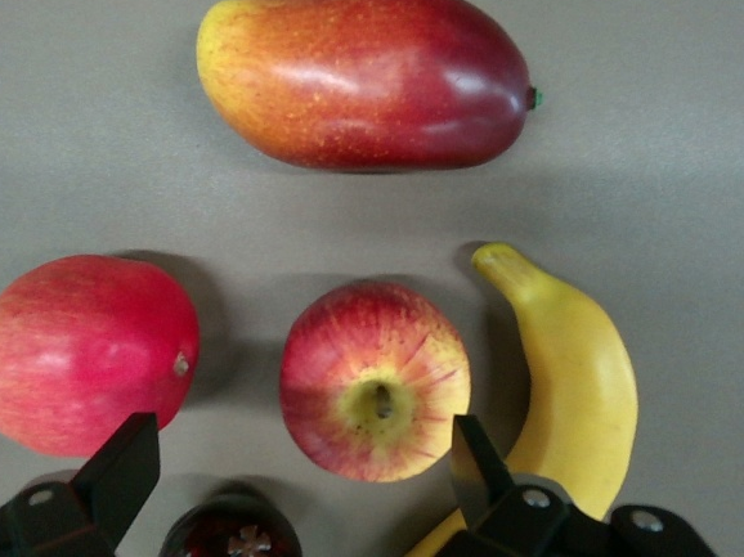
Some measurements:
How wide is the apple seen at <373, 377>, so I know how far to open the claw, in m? 0.065
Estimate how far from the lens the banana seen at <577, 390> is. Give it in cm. 19.5
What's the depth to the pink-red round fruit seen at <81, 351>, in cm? 16.2
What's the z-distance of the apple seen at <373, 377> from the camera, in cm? 16.6
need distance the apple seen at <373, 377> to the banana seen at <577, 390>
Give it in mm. 88
